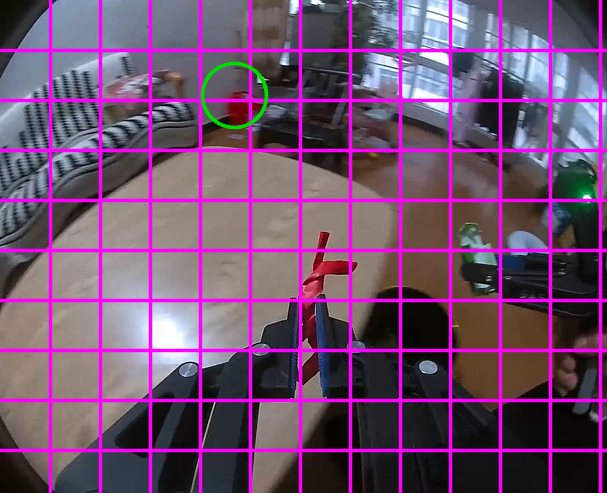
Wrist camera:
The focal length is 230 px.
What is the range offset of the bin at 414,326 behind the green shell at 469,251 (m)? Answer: 0.328 meters
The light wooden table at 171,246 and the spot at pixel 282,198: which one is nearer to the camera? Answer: The light wooden table at 171,246
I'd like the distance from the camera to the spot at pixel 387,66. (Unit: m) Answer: 2.343 meters
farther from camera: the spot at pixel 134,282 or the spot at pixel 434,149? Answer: The spot at pixel 434,149
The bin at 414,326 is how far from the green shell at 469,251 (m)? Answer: 0.398 meters
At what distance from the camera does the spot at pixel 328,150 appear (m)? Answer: 1.193 meters
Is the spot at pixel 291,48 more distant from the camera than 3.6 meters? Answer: No
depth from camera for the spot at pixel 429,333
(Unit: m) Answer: 0.480 meters
